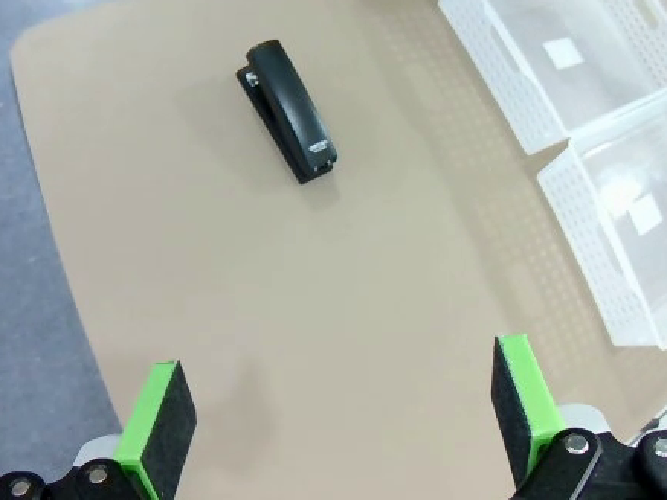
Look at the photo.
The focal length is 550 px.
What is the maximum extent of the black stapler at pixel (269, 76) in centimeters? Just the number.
11.6
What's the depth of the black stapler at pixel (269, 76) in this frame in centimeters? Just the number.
43.6
